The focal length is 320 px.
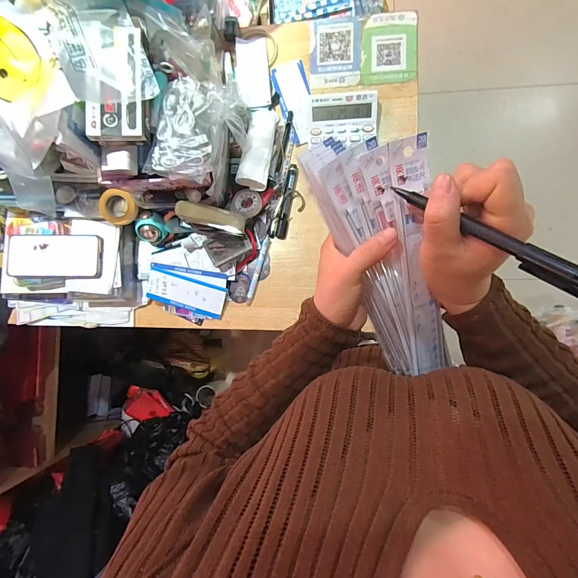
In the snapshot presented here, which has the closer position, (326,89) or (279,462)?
(279,462)

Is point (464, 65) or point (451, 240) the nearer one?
point (451, 240)

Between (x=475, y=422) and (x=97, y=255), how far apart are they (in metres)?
0.600

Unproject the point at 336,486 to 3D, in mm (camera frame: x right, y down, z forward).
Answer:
(28, 116, 188)

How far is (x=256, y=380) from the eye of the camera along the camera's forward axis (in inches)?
12.57

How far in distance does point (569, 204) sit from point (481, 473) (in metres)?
1.575

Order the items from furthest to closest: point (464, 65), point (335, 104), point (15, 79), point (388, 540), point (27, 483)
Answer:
point (464, 65), point (27, 483), point (335, 104), point (15, 79), point (388, 540)

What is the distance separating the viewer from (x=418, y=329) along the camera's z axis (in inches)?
12.14

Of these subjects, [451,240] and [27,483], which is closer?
[451,240]

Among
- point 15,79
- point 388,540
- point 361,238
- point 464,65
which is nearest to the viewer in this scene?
point 388,540

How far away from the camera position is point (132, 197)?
54.8cm

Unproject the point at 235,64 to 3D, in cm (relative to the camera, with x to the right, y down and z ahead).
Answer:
(-10.2, -42.8, 61.1)

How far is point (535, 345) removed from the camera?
10.34 inches

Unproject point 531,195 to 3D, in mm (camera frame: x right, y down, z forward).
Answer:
(993, -383, 1313)

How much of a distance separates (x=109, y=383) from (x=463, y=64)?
198.5 centimetres

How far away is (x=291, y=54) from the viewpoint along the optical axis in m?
0.612

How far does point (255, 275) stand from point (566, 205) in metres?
1.416

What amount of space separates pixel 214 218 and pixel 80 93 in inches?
8.93

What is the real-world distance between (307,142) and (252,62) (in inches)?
7.78

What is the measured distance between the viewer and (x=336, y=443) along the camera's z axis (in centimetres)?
21.0

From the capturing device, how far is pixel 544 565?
5.82 inches

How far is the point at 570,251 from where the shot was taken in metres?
1.289

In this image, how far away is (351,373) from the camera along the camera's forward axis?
25.7cm
